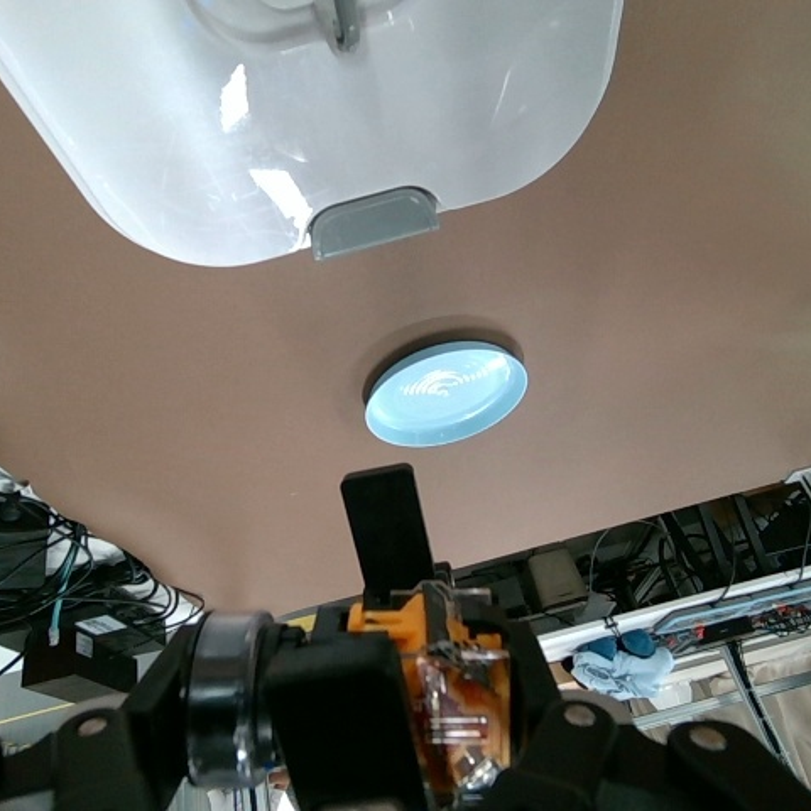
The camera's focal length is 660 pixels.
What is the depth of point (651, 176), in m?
0.54
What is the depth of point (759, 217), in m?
0.61
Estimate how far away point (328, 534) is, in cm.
101.1
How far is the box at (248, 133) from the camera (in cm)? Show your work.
Physical size ≈ 23.2 cm
Opposite edges: (38, 133), (582, 133)
Size in the image = 582 - 38 = 544 px
Distance = focal length * physical size / size in the image = 660 * 23.2 / 544 = 28.1 cm
